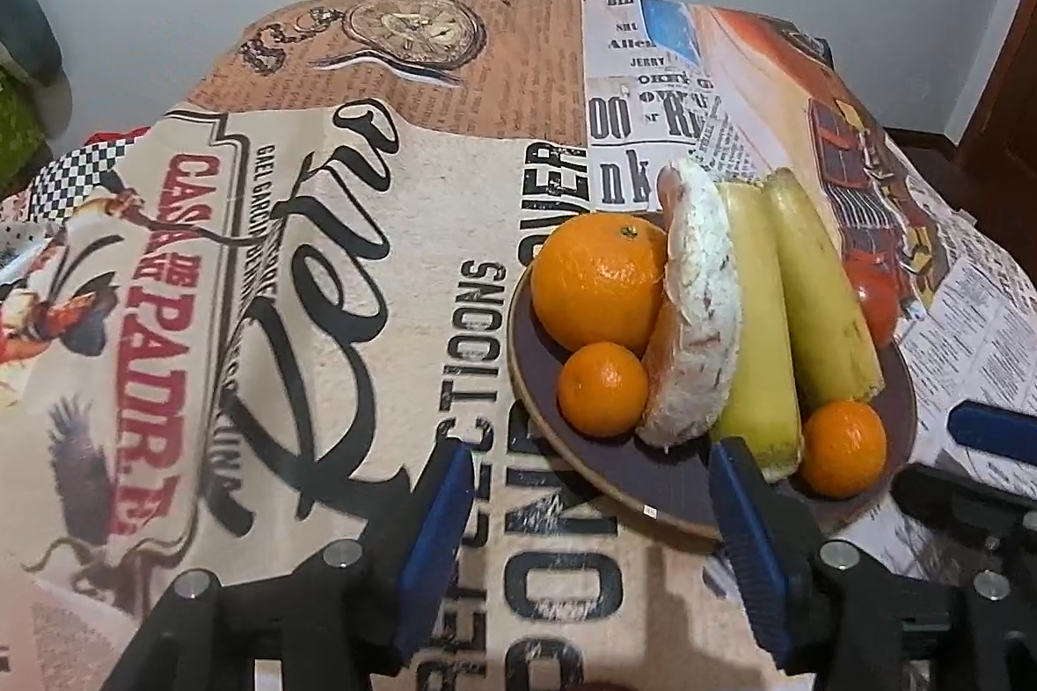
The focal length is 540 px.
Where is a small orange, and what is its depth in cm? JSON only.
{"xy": [600, 381], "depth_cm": 18.7}
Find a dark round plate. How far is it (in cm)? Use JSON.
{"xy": [663, 489], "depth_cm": 18.5}
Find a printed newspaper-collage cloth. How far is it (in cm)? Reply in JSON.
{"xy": [238, 350], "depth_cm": 18.9}
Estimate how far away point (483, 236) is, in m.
0.29
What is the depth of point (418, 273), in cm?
26.2
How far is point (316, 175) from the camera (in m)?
0.27
